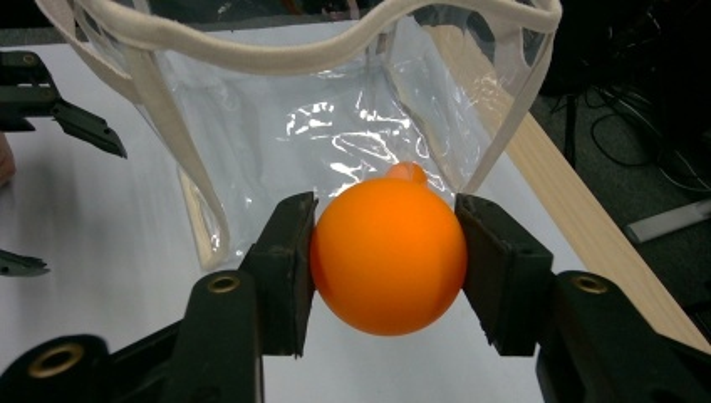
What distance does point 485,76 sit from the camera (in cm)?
47.3

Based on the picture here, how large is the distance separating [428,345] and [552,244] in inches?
6.63

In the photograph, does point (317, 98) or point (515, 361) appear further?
point (317, 98)

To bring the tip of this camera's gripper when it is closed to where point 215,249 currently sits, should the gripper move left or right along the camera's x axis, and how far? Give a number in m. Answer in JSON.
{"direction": "left", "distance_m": 0.119}

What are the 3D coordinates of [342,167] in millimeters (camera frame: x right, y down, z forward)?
(-11, -33, 357)

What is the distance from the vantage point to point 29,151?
0.303 metres

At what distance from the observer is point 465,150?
0.397 meters

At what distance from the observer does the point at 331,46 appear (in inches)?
5.05

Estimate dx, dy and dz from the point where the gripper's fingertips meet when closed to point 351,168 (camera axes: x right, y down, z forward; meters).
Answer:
(-0.012, -0.038, 0.246)

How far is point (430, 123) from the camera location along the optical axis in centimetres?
40.8

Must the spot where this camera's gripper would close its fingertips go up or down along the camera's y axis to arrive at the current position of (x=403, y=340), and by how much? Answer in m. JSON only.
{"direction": "down", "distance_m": 0.102}

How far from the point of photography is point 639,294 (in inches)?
14.62

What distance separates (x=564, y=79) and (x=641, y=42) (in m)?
0.408

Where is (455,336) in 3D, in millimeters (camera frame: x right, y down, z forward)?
(81, 110, 294)

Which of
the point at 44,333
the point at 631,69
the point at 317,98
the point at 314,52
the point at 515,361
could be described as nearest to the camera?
the point at 314,52

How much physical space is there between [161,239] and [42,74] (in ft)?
0.434

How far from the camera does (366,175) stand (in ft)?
1.169

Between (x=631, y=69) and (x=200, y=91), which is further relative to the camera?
(x=631, y=69)

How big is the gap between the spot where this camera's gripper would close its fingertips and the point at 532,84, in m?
0.159

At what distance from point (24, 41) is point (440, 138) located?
54.18 inches

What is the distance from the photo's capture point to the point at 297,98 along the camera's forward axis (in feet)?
1.277

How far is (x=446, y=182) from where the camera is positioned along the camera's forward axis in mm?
371

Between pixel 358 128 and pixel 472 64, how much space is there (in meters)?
0.207

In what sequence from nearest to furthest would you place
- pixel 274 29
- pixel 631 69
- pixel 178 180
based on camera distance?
pixel 178 180 < pixel 274 29 < pixel 631 69

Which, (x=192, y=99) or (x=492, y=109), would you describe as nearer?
(x=192, y=99)

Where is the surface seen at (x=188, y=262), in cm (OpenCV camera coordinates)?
(-13.0, 4.8, 28.4)

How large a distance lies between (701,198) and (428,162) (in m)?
1.567
